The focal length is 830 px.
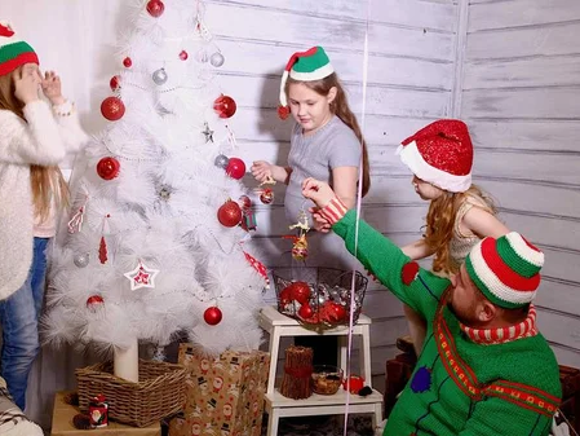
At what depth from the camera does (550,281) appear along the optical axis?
3.01 meters

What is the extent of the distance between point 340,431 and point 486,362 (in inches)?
55.8

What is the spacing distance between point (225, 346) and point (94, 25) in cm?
108

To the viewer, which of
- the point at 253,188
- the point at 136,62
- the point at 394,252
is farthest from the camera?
the point at 253,188

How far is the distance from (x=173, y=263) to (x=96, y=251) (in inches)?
8.9

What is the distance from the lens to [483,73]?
130 inches

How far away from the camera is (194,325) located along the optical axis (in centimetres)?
252

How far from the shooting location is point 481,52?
332cm

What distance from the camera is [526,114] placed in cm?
310

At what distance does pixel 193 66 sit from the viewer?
2.48 meters

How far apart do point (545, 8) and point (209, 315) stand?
5.43 feet

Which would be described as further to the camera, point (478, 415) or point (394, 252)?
point (394, 252)

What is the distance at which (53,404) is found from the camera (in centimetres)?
270

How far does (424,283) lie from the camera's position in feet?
6.14

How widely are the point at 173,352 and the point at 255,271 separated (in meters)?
0.54

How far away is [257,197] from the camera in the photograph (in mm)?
2974

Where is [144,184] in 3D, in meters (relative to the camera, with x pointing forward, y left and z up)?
(2.42, 0.43, 0.10)

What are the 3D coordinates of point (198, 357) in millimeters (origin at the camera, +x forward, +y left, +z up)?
(2538, 281, -427)

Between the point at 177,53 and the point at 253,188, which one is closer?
the point at 177,53

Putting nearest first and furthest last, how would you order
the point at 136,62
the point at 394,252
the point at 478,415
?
the point at 478,415
the point at 394,252
the point at 136,62

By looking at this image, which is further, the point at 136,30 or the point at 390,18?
the point at 390,18

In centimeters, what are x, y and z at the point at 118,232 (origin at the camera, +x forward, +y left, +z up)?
(241, 50, -4)

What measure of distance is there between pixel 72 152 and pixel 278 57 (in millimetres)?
849
